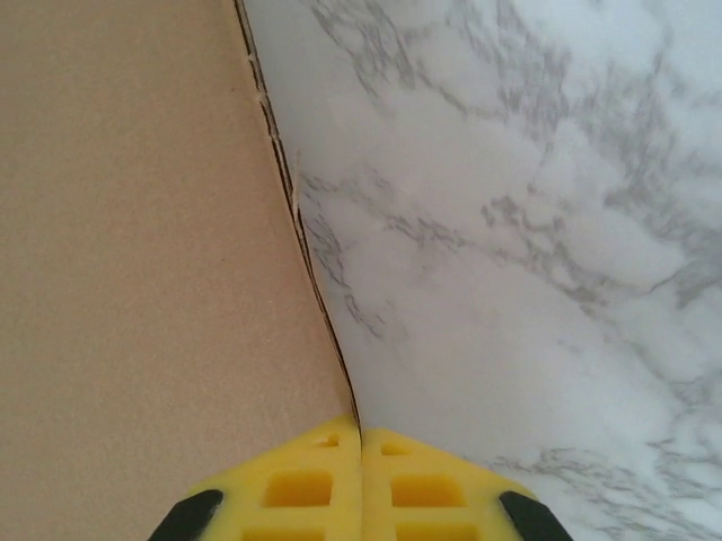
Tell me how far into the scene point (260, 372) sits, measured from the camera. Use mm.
It's roughly 163 mm from the lens.
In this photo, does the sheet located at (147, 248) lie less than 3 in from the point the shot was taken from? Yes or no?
no
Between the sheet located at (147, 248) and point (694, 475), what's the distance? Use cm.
Looks like 20.9 cm.
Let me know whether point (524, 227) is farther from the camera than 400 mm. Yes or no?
no
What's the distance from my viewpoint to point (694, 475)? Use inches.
About 5.7 in.
